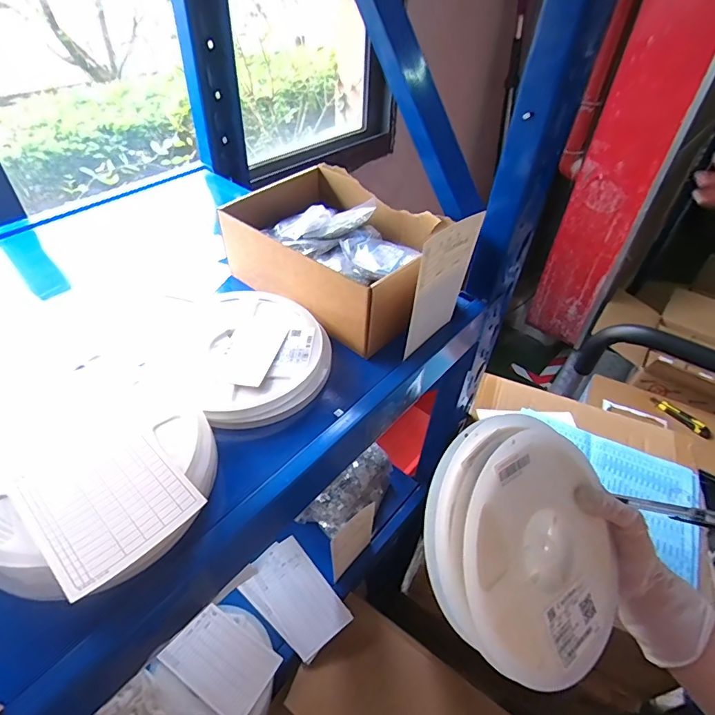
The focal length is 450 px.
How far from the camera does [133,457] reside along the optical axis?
350 mm

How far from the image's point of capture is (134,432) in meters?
0.366

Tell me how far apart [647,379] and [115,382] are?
5.743ft

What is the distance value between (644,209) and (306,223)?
146.8cm

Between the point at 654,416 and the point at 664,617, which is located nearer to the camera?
the point at 664,617

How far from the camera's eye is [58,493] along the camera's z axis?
32.8 centimetres

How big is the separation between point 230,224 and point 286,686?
0.640m

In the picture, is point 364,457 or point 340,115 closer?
point 364,457

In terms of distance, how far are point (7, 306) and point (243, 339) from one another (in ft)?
2.355

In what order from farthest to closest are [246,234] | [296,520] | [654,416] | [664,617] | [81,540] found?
[654,416] > [296,520] > [246,234] > [664,617] > [81,540]

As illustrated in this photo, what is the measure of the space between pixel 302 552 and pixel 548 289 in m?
1.636

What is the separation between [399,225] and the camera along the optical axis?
600mm

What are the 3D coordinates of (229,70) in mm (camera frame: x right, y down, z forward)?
(-220, -492, 779)

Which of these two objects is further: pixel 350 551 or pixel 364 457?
pixel 364 457

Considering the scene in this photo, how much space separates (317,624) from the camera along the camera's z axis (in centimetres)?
70.7

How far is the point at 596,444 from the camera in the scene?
798mm

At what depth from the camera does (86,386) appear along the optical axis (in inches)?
16.23

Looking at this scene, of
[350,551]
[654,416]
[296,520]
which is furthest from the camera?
[654,416]

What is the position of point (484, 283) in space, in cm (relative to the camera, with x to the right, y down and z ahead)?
(16.5, -9.5, 58.9)

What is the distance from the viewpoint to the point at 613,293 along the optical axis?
1.857 metres

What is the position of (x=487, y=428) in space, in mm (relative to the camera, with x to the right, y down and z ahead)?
(102, 55, 354)

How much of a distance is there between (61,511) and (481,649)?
301 millimetres

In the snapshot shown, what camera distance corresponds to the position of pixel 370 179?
130.2 centimetres
